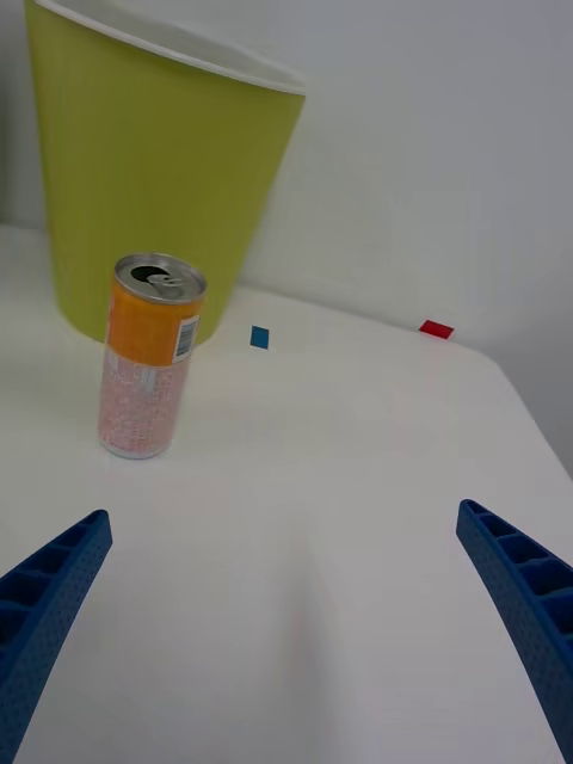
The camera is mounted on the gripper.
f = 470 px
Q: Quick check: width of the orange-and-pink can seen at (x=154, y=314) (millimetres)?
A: approximately 48 millimetres
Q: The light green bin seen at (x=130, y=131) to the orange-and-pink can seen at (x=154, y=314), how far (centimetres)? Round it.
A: approximately 13 centimetres
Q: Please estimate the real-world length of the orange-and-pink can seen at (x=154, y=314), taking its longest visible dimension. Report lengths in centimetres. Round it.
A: approximately 14 centimetres
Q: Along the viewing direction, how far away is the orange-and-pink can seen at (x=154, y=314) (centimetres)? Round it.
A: approximately 25 centimetres
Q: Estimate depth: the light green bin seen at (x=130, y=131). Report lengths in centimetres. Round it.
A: approximately 29 centimetres
